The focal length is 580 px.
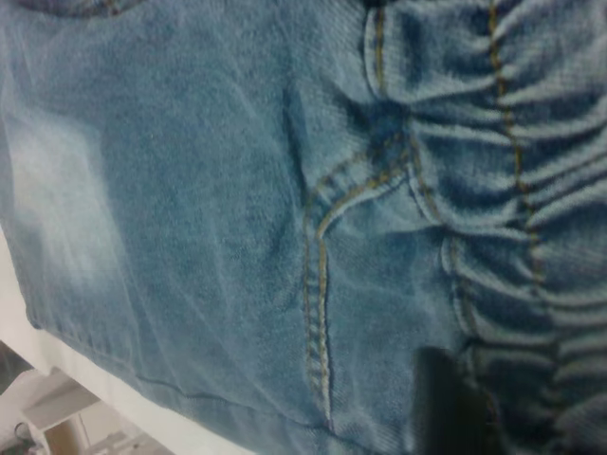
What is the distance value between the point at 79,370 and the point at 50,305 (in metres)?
0.06

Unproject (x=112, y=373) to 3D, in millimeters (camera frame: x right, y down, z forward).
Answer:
(-122, 92, 379)

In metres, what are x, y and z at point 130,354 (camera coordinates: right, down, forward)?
(-0.096, 0.069, 0.332)

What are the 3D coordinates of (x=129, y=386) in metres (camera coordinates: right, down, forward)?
(-0.105, 0.095, 0.359)

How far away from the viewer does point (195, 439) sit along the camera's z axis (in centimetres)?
30.1

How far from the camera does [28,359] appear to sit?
579 millimetres

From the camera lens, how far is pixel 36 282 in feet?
1.46

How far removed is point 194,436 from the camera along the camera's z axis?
0.30 m

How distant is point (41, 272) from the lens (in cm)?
42.5

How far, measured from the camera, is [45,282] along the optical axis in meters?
0.42

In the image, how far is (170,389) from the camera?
0.30 metres

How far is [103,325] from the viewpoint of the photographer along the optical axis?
0.35 meters

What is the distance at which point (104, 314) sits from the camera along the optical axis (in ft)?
1.13
